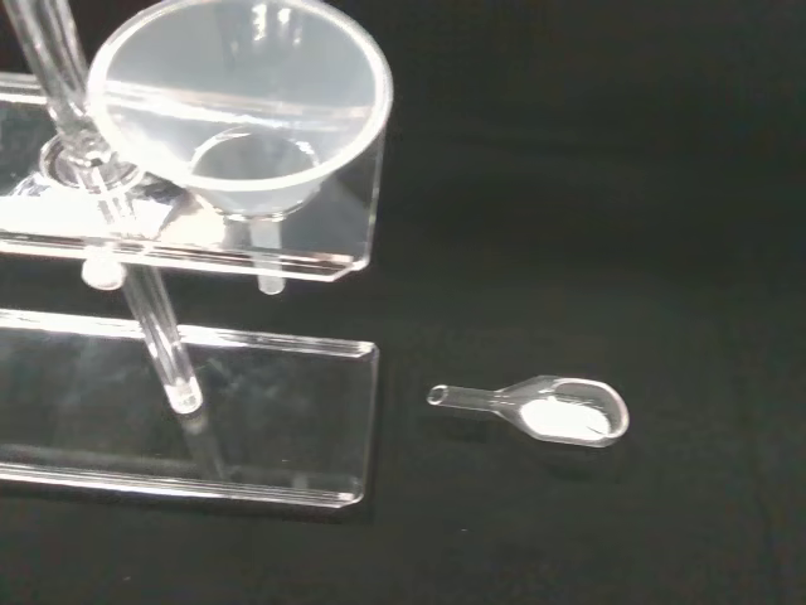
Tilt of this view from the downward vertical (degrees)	36
